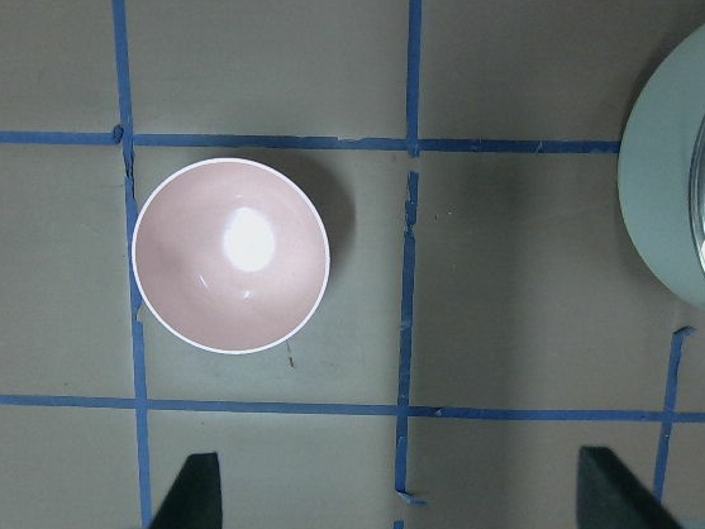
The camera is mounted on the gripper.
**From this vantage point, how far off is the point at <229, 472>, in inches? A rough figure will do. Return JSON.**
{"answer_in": 22}

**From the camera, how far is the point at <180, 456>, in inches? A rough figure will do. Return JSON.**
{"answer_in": 22}

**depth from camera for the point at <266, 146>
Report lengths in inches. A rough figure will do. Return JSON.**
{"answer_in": 20}

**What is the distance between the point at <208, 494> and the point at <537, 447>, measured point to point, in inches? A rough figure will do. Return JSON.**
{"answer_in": 18}

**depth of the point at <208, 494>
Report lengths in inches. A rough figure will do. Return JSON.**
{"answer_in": 5}

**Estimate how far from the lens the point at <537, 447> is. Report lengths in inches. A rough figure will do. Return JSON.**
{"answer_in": 21}

